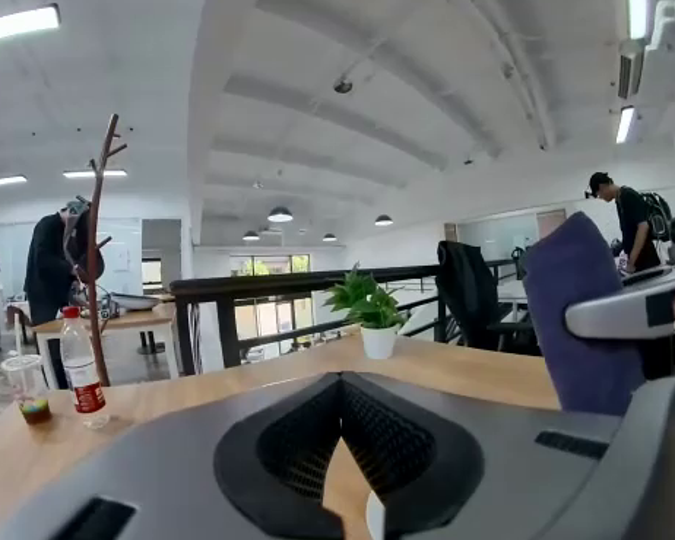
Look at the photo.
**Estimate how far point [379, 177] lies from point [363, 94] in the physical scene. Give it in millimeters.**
Straight line: 2800 millimeters.

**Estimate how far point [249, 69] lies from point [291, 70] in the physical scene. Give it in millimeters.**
Straight line: 559 millimeters.

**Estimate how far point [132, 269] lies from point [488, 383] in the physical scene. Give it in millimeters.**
Straight line: 5669 millimeters.

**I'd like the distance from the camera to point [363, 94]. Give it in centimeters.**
That's 282.9 centimeters.

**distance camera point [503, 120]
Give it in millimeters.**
I'd say 3036 millimeters.

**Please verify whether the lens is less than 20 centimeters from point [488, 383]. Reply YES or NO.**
NO.

